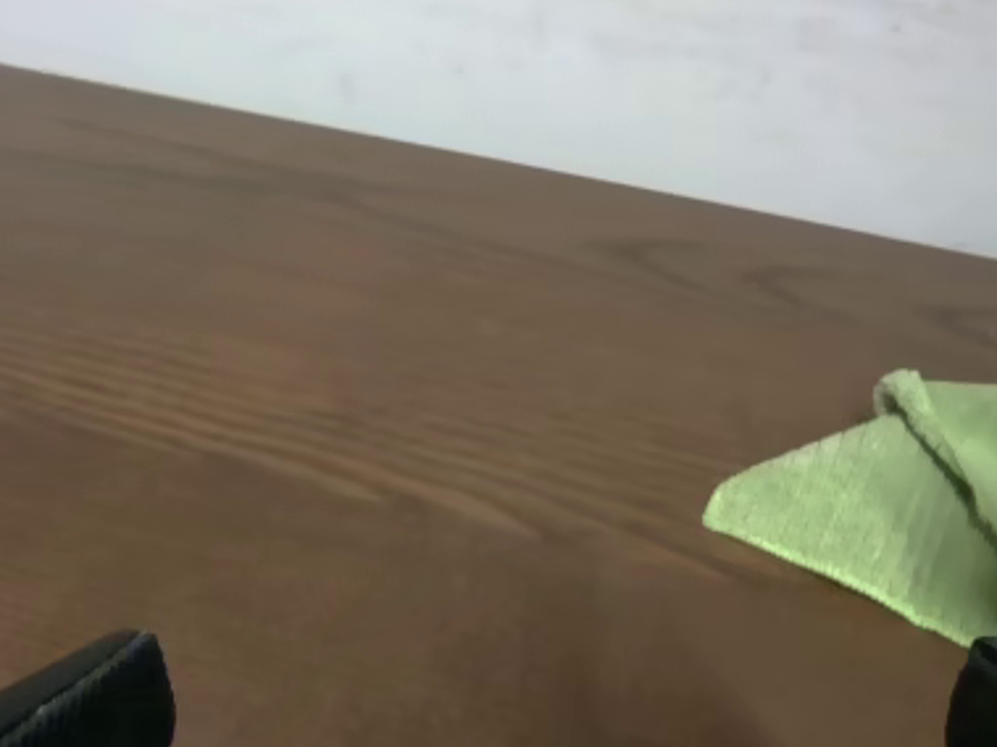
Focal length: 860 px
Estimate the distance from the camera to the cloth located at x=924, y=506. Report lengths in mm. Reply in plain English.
The distance from the camera to the cloth is 362 mm.
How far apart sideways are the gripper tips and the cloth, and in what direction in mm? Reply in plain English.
Taken left-right from the claw, the cloth is located 158 mm right.
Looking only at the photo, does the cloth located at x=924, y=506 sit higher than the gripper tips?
Yes.
